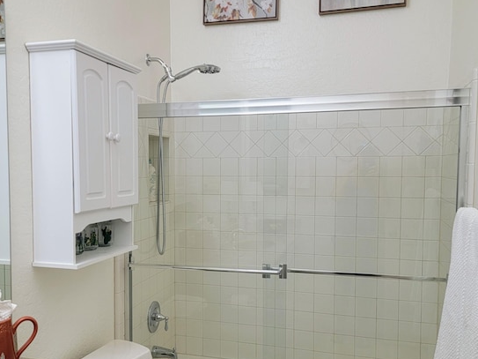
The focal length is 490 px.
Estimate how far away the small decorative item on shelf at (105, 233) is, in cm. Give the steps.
Endpoints: (105, 222), (105, 246)
Real span ≈ 10.7 cm
Span in pixels = 246 − 222 = 24 px
Depth = focal length × real span ÷ span in pixels = 490 × 10.7 ÷ 24 = 218.5 cm
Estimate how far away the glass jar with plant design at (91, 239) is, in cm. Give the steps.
Endpoints: (90, 224), (91, 250)
Real span ≈ 10.9 cm
Span in pixels = √((91 − 90)² + (250 − 224)²) = 26 px
Depth = focal length × real span ÷ span in pixels = 490 × 10.9 ÷ 26 = 205.4 cm
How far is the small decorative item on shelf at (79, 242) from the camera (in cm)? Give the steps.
Endpoints: (79, 232), (80, 254)
Real span ≈ 8.9 cm
Span in pixels = √((80 − 79)² + (254 − 232)²) = 22 px
Depth = focal length × real span ÷ span in pixels = 490 × 8.9 ÷ 22 = 198.2 cm
